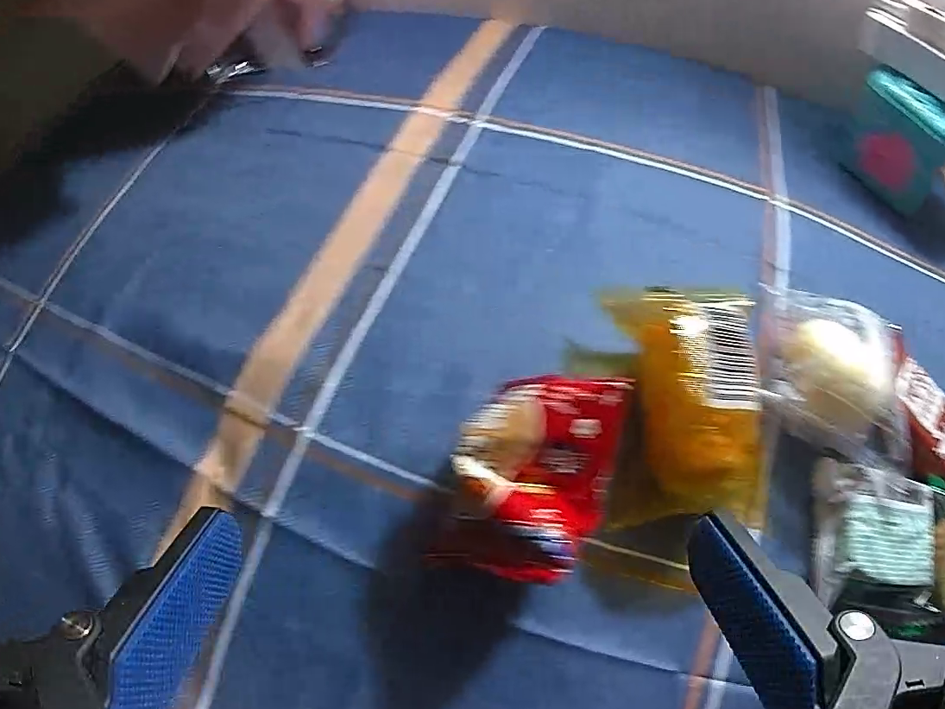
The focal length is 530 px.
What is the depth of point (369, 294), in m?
0.26
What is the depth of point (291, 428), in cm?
22.7
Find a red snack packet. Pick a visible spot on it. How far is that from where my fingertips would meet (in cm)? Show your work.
Where the fingertips would meet: at (460, 500), depth ≈ 13.1 cm
Red snack packet: at (538, 455), depth ≈ 17.6 cm
Forward = object depth - fingertip depth = 17.6 - 13.1 = 4.5 cm
Right of the fingertips ≈ 2.6 cm
Down from the fingertips ≈ -0.3 cm
Total distance = sqrt(forward^2 + right^2 + down^2) = sqrt(4.5^2 + 2.6^2 + (-0.3)^2) = 5.2 cm
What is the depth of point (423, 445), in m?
0.22
